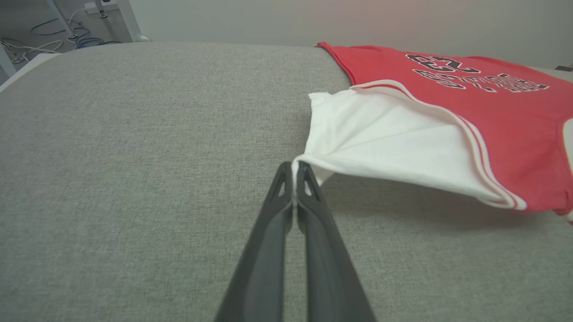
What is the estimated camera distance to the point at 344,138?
0.160 metres

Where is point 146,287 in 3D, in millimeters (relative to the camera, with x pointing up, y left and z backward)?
(-74, 76, -116)

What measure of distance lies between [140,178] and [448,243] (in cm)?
21.9

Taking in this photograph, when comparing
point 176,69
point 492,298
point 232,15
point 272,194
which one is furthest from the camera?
point 232,15

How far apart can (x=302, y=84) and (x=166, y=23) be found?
46.2 cm

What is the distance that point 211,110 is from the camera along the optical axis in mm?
203

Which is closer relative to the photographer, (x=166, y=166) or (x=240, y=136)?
(x=166, y=166)

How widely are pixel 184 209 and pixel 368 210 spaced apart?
12.5 cm

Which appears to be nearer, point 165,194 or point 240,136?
point 165,194

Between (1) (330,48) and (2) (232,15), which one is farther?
(2) (232,15)

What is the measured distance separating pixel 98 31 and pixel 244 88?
130.4 centimetres

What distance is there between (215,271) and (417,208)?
5.61 inches

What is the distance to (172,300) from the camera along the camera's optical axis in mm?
114

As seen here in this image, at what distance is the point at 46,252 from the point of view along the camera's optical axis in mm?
122

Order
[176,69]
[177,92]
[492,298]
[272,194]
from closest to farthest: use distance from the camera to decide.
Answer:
1. [272,194]
2. [492,298]
3. [177,92]
4. [176,69]

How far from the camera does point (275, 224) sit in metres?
0.071

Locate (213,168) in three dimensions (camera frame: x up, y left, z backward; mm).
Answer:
(-11, 54, -164)

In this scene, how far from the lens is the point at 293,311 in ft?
0.381

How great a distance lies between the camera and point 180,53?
0.275 metres

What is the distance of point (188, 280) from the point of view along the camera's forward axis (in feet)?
0.394

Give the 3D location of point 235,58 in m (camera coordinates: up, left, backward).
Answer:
(0.120, 0.062, -0.273)

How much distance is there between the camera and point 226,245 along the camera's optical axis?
132 millimetres
